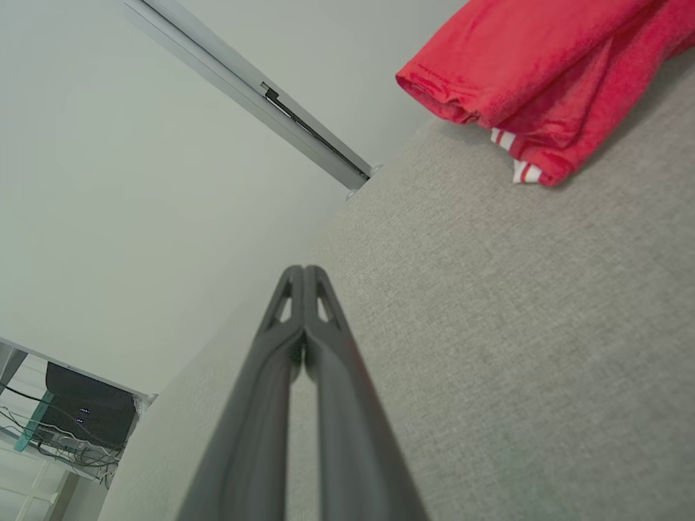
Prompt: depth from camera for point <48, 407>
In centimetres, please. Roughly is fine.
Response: Its depth is about 150 cm.

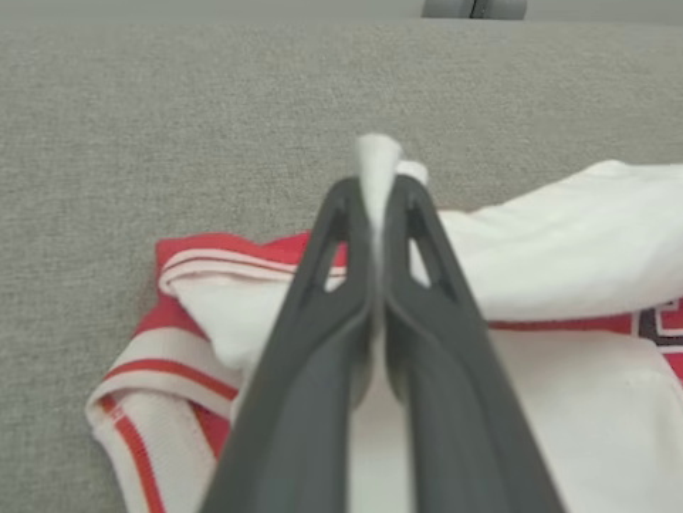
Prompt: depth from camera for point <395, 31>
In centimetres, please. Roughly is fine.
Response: Its depth is about 37 cm.

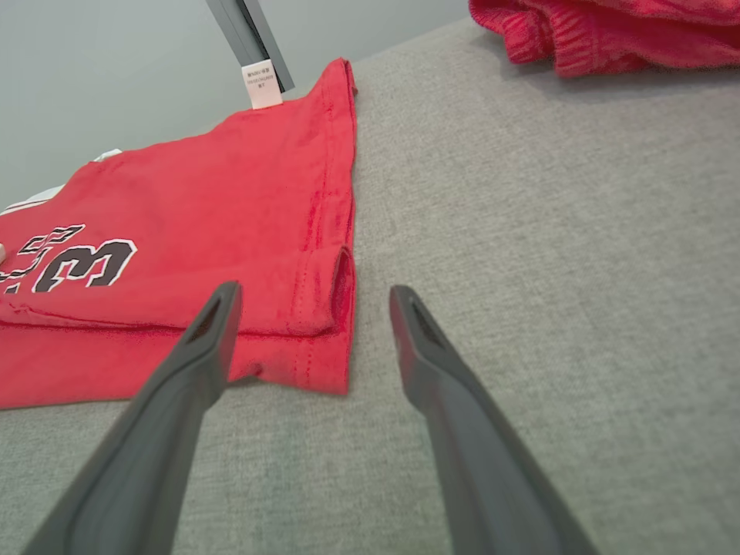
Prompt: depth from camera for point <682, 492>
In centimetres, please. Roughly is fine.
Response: Its depth is about 10 cm.

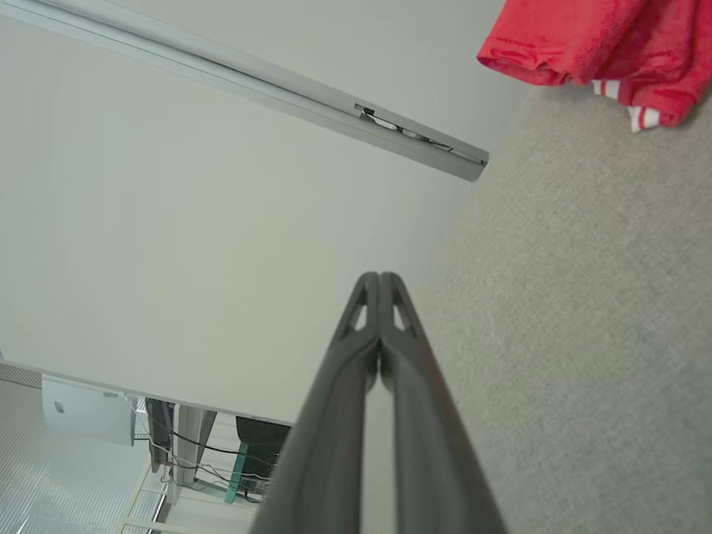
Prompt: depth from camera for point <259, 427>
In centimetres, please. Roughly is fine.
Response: Its depth is about 194 cm.

